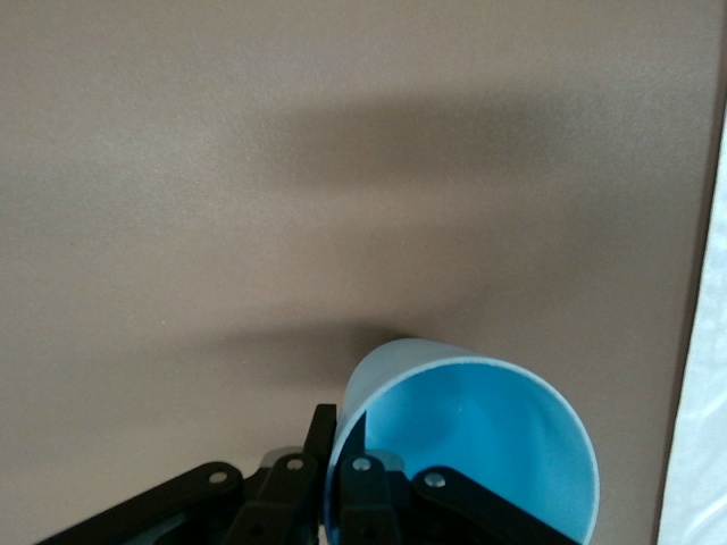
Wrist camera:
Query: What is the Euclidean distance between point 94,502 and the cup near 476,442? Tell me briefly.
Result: roughly 19.1 cm
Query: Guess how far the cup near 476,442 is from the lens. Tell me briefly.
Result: That's 18.8 cm.
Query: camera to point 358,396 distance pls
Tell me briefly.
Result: Somewhere near 14.3 cm.
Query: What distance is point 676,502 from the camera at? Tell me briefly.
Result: About 22.5 cm.
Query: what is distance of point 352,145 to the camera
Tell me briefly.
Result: Estimated at 17.6 cm.
